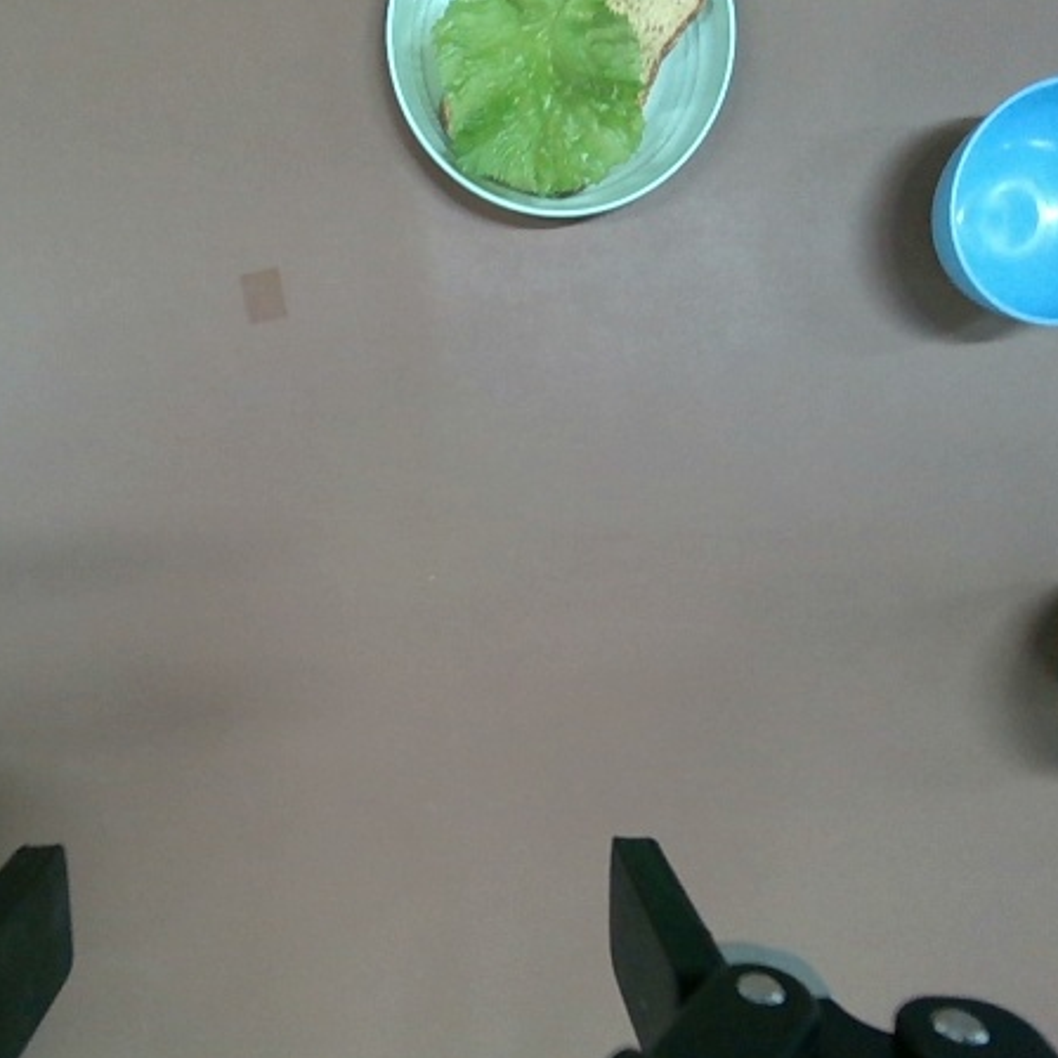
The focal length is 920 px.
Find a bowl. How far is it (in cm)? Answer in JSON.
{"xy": [1042, 197], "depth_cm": 54.3}
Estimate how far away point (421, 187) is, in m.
0.546
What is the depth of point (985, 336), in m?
0.567
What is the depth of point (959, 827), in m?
0.612
